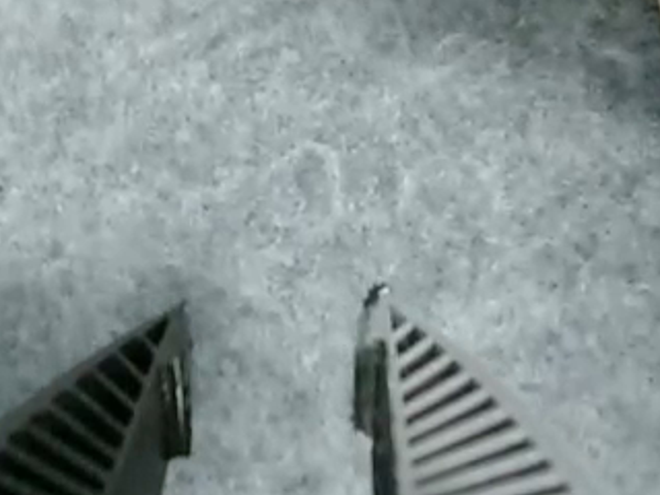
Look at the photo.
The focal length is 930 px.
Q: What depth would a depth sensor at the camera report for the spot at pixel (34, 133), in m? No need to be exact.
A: ~0.18 m
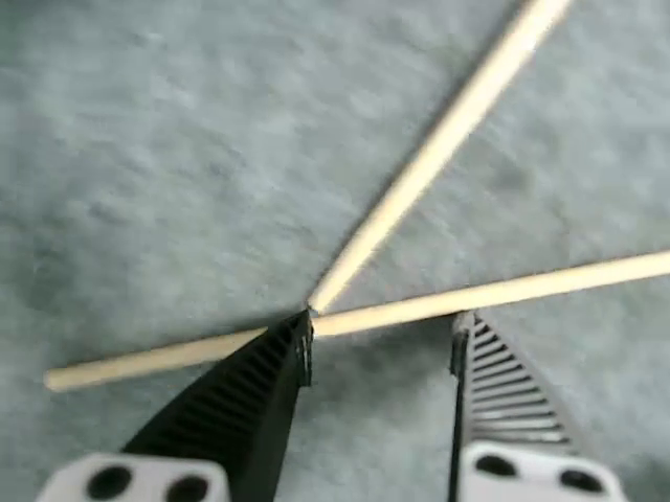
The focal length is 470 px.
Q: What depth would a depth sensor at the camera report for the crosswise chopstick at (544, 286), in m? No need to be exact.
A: ~0.13 m
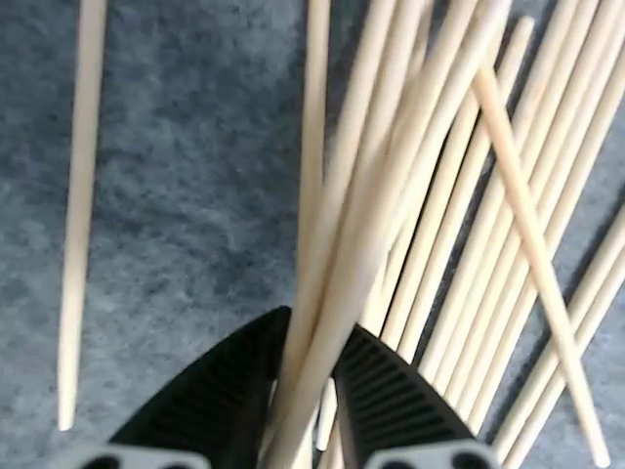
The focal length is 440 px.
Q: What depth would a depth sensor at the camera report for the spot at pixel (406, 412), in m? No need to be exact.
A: ~0.09 m
